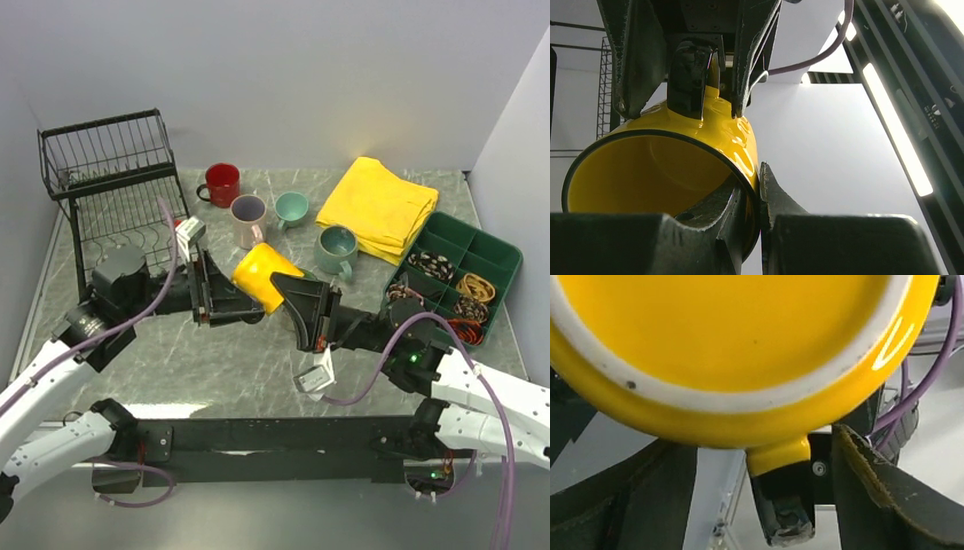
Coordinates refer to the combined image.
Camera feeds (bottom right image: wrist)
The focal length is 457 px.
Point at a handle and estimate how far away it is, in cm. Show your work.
Location: (780, 451)
Opposite edges: (748, 464), (809, 445)
Size in pixels = √((809 − 748)² + (464 − 445)²) = 64 px
True size ≈ 1.3 cm
Distance from the camera = focal length × true size ÷ size in pixels = 457 × 1.3 ÷ 64 = 9.3 cm
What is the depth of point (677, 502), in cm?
12.2
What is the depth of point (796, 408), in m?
0.079
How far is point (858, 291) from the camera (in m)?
0.082
